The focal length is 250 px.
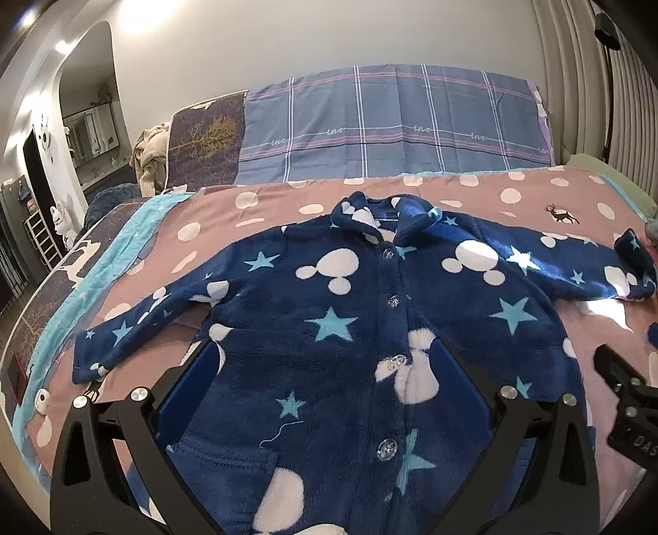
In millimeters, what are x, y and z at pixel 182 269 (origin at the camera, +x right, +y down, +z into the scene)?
(-276, 2, 431)

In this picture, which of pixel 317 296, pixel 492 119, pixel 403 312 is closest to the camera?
pixel 403 312

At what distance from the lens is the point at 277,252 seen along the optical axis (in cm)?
37.9

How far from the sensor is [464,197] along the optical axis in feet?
2.08

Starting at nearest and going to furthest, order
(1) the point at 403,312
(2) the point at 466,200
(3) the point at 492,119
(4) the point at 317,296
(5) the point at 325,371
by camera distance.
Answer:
1. (5) the point at 325,371
2. (1) the point at 403,312
3. (4) the point at 317,296
4. (2) the point at 466,200
5. (3) the point at 492,119

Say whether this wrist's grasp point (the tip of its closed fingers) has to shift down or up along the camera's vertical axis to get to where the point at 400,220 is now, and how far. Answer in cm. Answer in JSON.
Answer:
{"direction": "up", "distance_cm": 10.9}

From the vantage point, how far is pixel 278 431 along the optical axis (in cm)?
16.9

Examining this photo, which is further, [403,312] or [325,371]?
[403,312]

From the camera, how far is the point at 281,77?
3.154 feet

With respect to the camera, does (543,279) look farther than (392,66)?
No

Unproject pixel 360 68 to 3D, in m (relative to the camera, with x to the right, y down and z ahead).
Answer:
(0.147, -0.877, 0.855)

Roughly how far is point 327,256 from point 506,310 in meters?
0.24

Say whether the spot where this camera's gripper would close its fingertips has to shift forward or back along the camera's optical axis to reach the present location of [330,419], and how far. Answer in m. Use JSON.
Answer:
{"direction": "forward", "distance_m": 0.043}

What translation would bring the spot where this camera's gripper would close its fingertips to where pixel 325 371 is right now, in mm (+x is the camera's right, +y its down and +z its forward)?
(-1, 56, 81)

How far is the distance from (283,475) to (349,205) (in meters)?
0.37

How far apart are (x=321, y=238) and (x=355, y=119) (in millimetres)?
756

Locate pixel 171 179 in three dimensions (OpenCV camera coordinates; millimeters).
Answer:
(-795, -454, 1066)

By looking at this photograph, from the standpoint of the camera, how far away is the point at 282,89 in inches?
37.27

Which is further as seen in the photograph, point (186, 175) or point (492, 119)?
point (186, 175)

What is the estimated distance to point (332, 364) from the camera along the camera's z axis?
21.7cm

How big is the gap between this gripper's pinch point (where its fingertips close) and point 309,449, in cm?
10.5

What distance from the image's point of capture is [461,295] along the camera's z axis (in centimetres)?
26.0

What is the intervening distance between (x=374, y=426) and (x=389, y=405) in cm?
2.0

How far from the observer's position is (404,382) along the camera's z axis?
179 mm

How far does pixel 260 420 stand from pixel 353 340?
0.377 ft

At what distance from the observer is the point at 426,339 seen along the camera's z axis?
0.719ft

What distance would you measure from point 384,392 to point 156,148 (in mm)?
1438
